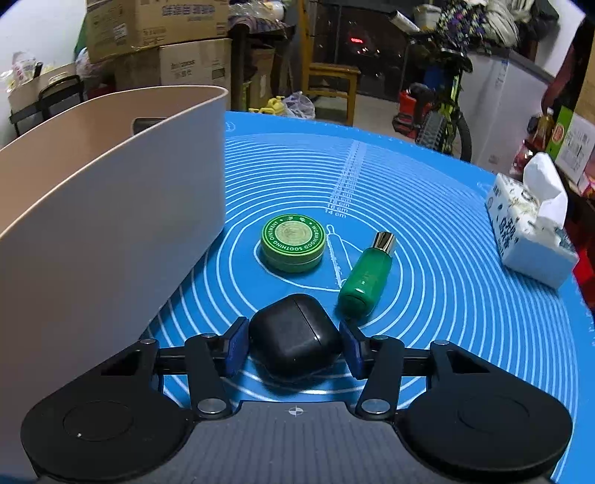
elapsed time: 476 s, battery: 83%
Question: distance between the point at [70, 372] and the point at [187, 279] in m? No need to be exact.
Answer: 0.11

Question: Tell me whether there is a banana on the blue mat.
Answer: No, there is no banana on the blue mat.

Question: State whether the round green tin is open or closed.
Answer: Closed

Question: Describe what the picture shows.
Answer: A gripper holds a small black case above a blue mat with white curved lines, with a round green tin, a small green bottle and a tissue box nearby, and boxes, a wooden chair and a bicycle in the background.

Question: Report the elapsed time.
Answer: The elapsed time is 476 s.

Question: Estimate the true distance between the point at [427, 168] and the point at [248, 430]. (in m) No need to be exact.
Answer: 0.40

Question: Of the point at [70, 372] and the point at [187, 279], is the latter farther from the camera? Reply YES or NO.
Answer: YES

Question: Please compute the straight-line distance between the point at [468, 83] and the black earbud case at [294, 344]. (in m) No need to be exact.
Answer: 1.72

